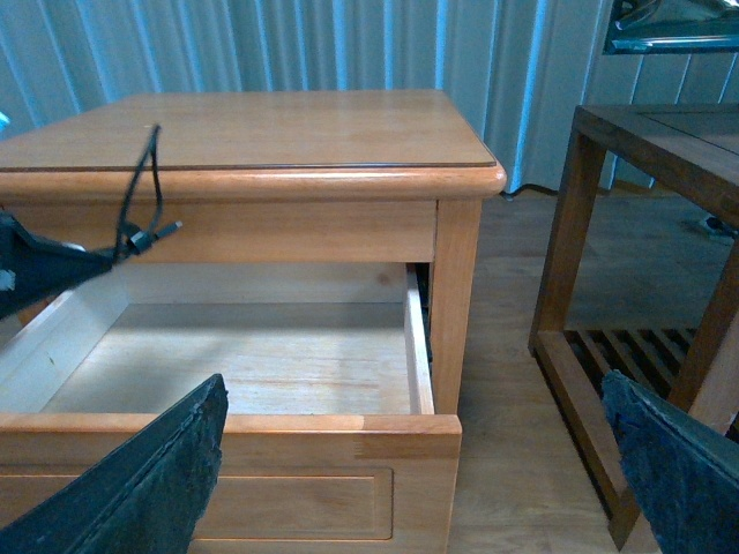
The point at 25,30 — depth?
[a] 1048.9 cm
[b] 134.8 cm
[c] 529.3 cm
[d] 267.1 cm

[b] 134.8 cm

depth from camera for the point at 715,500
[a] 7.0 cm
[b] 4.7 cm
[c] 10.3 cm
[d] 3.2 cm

[a] 7.0 cm

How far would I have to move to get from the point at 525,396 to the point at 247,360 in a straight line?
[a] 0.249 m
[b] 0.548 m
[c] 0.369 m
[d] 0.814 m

[b] 0.548 m

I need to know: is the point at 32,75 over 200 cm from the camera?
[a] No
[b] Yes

[a] No

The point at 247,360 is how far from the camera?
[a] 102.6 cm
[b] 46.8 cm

[b] 46.8 cm

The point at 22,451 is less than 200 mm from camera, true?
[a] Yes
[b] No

[b] No

